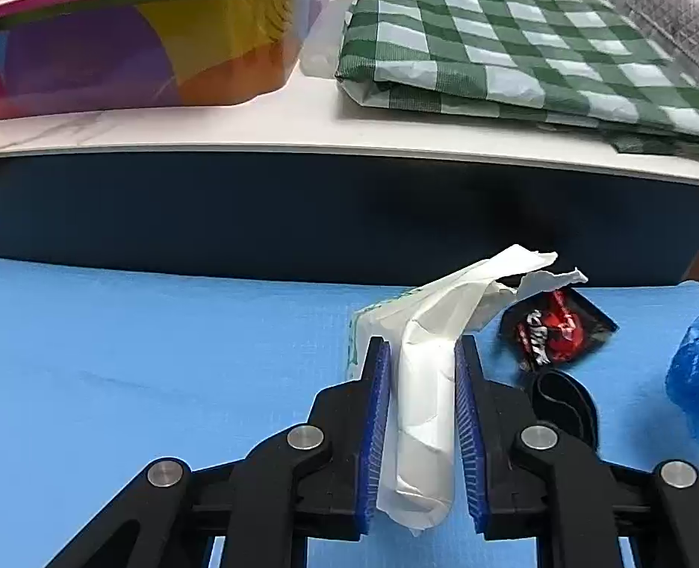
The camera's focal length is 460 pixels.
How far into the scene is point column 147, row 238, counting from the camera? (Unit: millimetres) 270 millimeters.
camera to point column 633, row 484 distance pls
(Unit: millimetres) 64 millimeters.
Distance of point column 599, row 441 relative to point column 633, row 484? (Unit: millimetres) 156 millimeters.
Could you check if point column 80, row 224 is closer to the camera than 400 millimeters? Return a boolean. True
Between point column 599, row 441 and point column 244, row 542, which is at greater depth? Point column 599, row 441.
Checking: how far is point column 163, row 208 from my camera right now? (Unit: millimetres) 251 millimeters.
